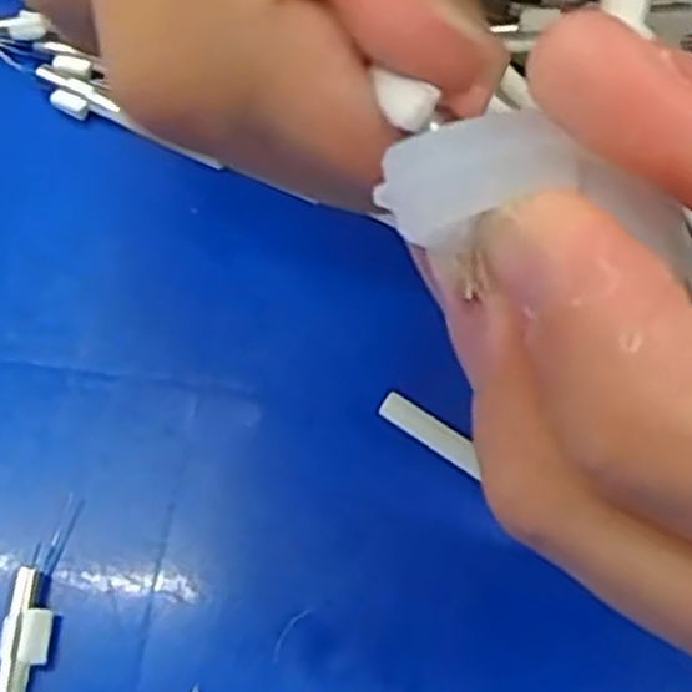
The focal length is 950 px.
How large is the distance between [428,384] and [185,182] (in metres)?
0.068

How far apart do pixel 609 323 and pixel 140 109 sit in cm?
4.9

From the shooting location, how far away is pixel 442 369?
177 millimetres

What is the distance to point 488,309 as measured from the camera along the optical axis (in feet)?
0.303

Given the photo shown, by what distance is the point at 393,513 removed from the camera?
0.572ft

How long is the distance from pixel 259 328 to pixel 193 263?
0.066ft

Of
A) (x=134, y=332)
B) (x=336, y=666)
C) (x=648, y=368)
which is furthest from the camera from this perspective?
(x=134, y=332)

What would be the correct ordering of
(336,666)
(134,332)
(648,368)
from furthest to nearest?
(134,332) > (336,666) > (648,368)

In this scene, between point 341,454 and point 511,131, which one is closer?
point 511,131

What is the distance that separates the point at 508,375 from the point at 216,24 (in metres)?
0.043

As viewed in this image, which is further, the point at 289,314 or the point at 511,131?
the point at 289,314

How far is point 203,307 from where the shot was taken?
188 millimetres

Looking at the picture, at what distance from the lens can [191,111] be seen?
9.1cm

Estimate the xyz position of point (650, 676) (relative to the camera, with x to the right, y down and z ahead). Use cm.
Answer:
(4.9, 5.3, 16.2)

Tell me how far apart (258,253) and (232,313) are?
13 millimetres

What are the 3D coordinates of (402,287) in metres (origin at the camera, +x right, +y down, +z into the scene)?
(0.011, -0.011, 0.180)

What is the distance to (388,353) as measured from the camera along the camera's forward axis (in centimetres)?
17.9

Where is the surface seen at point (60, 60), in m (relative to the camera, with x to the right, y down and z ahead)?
(-0.064, -0.064, 0.205)

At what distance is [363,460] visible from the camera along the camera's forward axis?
177mm

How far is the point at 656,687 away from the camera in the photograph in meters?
0.162

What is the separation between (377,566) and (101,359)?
0.065 metres

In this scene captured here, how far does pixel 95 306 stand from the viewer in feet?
0.623

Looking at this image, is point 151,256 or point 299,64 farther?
point 151,256
